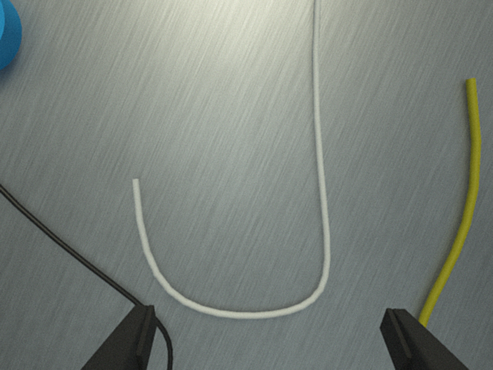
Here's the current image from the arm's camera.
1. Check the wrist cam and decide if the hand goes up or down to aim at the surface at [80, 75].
up
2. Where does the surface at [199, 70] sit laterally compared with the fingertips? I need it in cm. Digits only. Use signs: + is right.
-3.6
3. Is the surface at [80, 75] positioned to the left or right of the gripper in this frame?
left
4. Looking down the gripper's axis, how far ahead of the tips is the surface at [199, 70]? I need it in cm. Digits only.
17.7
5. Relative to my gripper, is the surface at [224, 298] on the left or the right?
left
